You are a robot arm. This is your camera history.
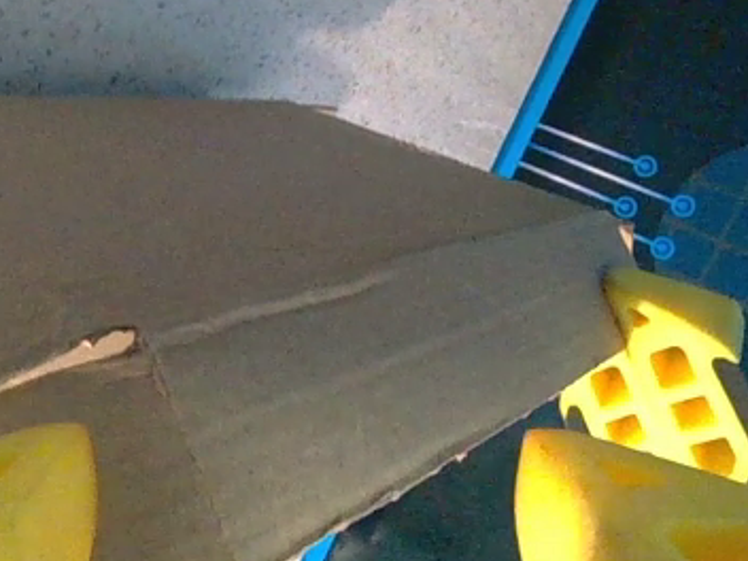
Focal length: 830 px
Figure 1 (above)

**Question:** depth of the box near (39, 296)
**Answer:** 129 millimetres

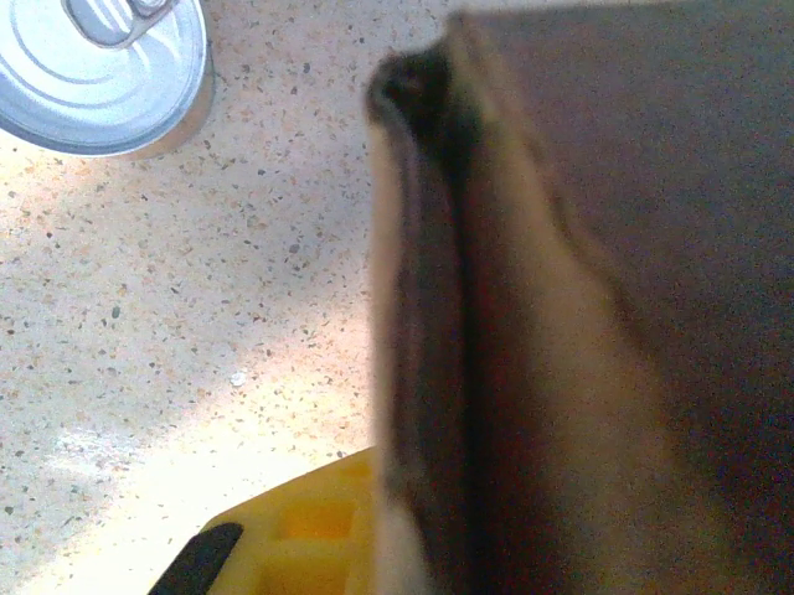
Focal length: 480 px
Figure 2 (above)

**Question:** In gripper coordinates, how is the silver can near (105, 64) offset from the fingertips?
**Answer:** left: 92 millimetres, up: 70 millimetres and forward: 94 millimetres

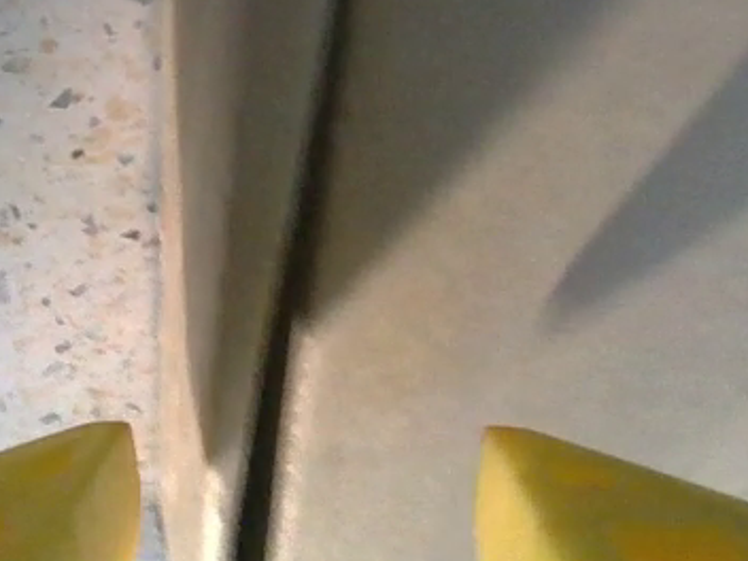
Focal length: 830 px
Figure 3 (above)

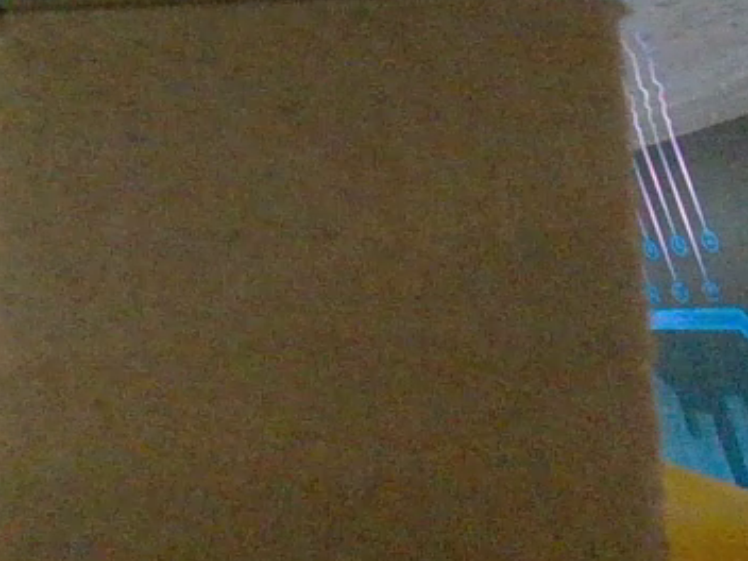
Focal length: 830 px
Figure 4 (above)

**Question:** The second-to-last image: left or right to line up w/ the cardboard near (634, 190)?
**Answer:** right

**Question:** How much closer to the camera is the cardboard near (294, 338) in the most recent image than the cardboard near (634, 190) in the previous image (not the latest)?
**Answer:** 33 millimetres

